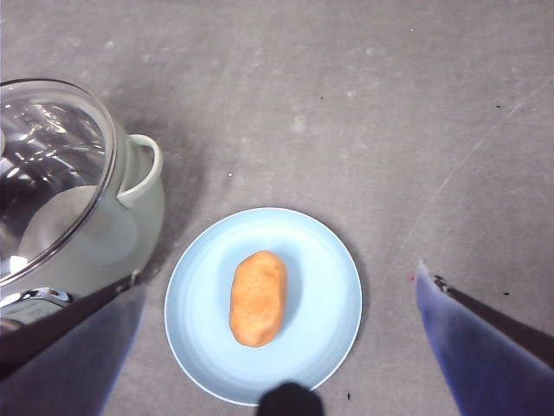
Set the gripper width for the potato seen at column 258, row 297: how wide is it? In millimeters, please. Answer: 51 millimeters
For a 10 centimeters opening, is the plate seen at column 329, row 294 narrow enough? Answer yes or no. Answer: no
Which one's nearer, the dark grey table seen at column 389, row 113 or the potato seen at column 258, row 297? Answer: the potato
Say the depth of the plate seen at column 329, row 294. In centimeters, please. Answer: 40.8 centimeters
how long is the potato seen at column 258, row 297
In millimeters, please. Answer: 89 millimeters
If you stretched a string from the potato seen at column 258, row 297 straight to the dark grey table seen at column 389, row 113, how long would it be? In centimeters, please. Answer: 30.7 centimeters
